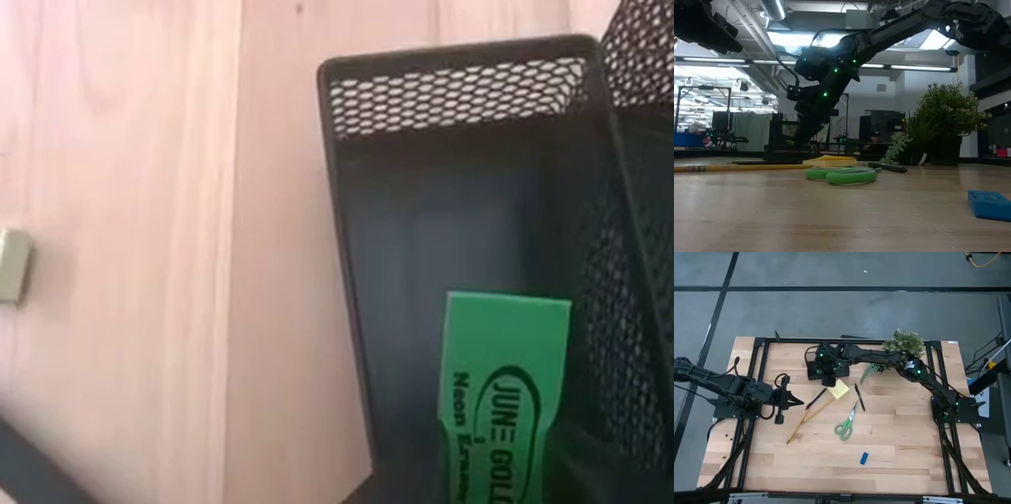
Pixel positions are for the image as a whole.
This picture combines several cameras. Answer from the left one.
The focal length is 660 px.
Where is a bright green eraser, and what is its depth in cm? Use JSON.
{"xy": [505, 427], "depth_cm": 9.8}
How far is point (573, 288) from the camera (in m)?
0.143
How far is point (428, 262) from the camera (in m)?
0.151
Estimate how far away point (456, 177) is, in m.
0.152
